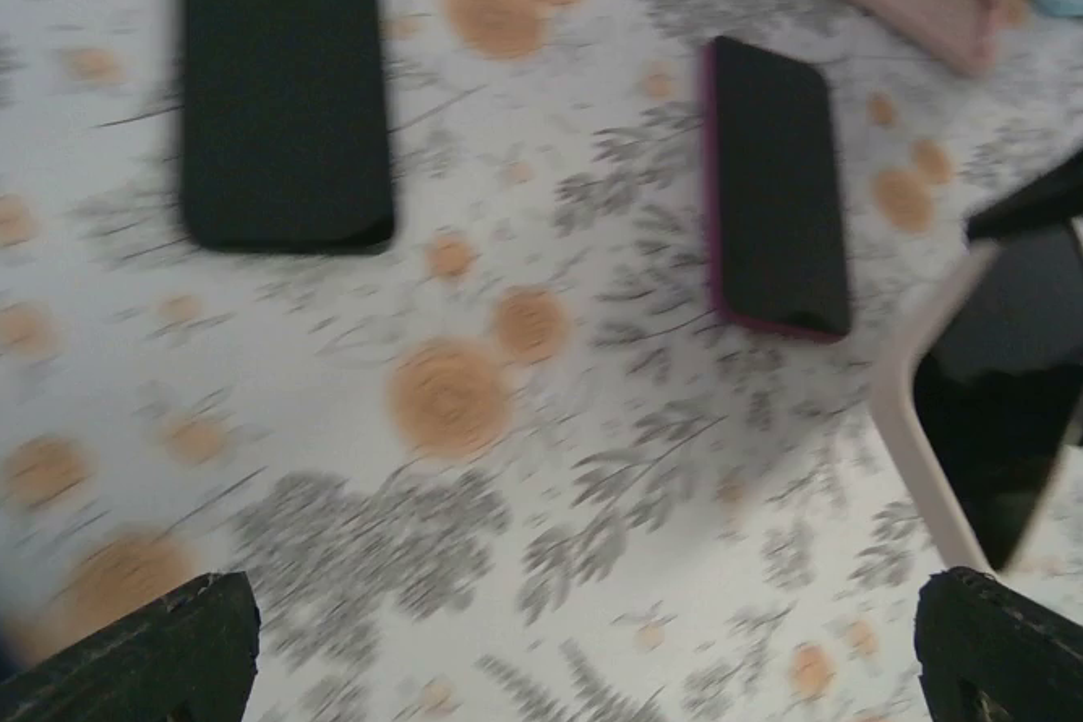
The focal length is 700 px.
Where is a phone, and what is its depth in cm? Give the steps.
Pixel: (287, 190)
Opposite edges: (182, 111), (385, 111)
Apparent size = 385 - 182 = 203 px
Actual size ≈ 6.7 cm
Depth = focal length · actual size / apparent size = 700 · 6.7 / 203 = 23.1 cm
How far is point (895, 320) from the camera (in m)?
0.328
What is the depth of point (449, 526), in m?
0.225
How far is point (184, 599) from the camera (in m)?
0.081
